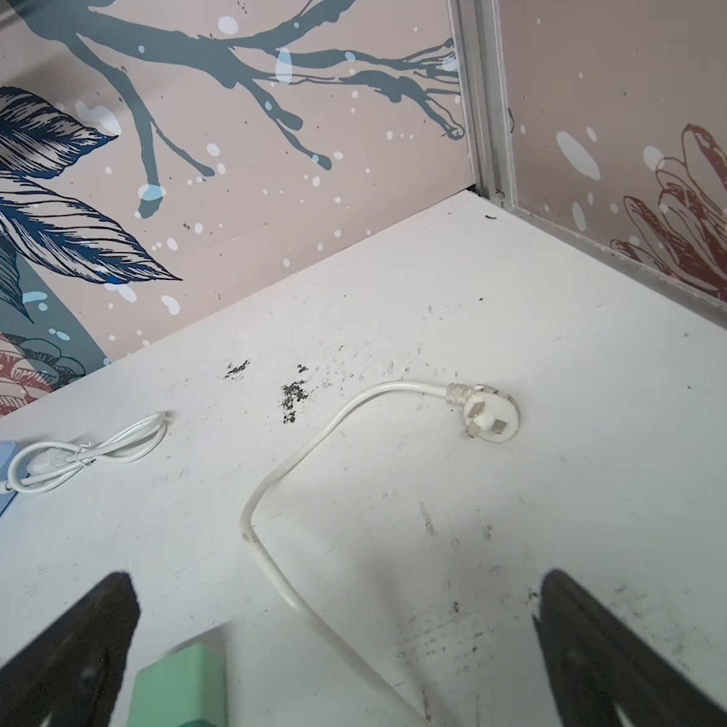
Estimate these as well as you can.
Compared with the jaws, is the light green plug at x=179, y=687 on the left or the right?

Left

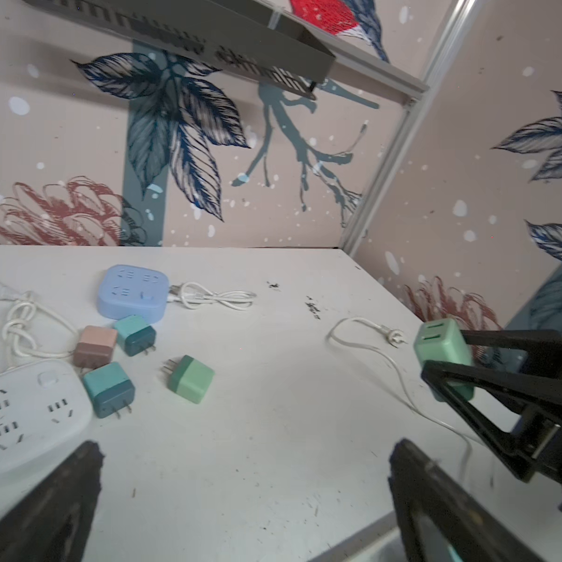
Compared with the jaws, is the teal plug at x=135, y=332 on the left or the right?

Left

